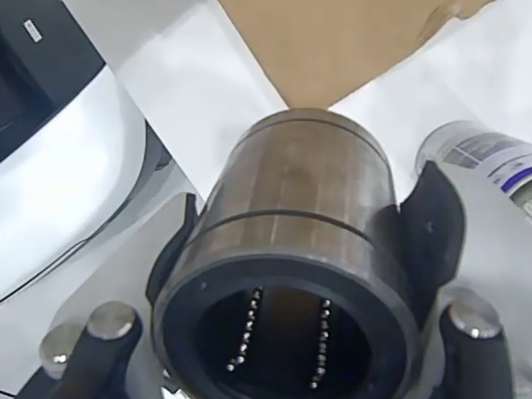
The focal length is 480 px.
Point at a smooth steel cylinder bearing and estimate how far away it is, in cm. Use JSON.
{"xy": [284, 323], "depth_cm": 11.0}
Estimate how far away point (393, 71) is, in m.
0.357
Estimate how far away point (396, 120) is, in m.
0.367
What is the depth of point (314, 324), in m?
0.109
